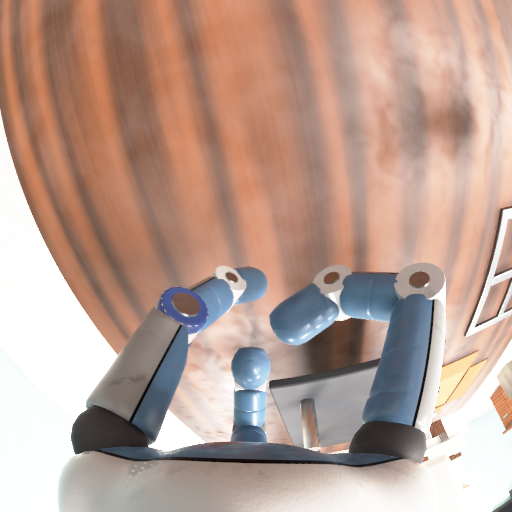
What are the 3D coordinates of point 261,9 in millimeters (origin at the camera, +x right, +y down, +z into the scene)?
(3, -152, 100)

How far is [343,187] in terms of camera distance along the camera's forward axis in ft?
0.521

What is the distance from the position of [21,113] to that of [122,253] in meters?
0.164

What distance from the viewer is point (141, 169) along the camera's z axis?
0.502 ft

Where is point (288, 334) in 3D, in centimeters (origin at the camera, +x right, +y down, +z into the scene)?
(1.2, 2.8, 8.7)

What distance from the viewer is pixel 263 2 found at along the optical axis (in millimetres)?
98

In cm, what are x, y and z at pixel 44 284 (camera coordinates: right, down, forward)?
(-130.3, 17.6, 114.4)

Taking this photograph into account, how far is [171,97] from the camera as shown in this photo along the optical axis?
0.130 meters

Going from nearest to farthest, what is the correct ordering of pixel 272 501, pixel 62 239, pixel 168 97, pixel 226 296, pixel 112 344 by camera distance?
pixel 272 501 → pixel 226 296 → pixel 168 97 → pixel 62 239 → pixel 112 344

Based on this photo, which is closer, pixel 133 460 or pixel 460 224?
pixel 133 460

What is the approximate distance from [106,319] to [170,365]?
0.215m

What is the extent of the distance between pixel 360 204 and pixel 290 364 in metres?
0.180

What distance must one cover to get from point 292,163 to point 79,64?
0.175 metres

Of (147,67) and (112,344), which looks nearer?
(147,67)

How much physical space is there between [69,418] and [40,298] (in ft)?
8.386

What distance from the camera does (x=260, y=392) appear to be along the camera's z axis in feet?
0.382

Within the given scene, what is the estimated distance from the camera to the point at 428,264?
69mm

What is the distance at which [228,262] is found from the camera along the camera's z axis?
189 mm

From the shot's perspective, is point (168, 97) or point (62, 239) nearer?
point (168, 97)

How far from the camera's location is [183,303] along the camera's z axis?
8.1 centimetres

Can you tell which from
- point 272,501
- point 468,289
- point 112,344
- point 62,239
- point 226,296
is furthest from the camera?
point 112,344

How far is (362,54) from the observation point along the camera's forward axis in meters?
0.113

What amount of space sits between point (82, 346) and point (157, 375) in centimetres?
192.5
